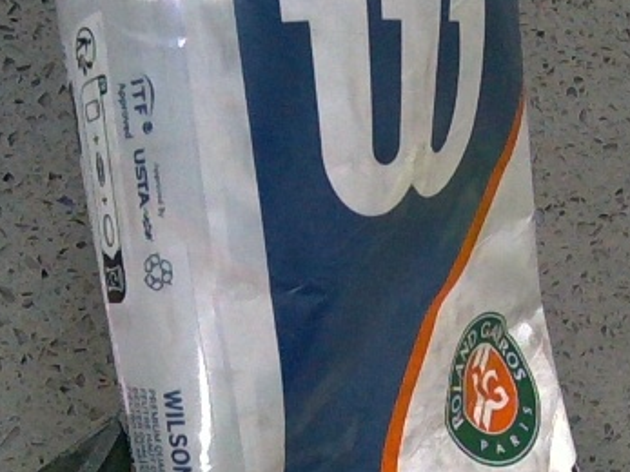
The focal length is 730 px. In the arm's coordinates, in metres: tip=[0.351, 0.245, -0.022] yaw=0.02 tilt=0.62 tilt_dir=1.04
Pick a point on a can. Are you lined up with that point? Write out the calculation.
Can: pixel (291, 13)
Where the gripper would land if it went straight down: (411, 443)
Error right in the picture ≈ -0.021 m
Error up in the picture ≈ 0.053 m
Picture right, in the arm's axes = (cos(yaw), sin(yaw)) = (cos(0.02), sin(0.02)) = (1.000, 0.020)
Picture up, in the arm's axes = (-sin(yaw), cos(yaw)) = (-0.020, 1.000)
Move = error right × picture right + error up × picture up = -0.021 × (1.000, 0.020) + 0.053 × (-0.020, 1.000) = (-0.022, 0.053) m
Target = tip + move = (0.351, 0.245) + (-0.022, 0.053) = (0.329, 0.298) m
Length of the move = √((-0.022)² + 0.053²) = 0.057 m
Lined up (within 0.02 m)? 0.057 ≥ 0.02, so no
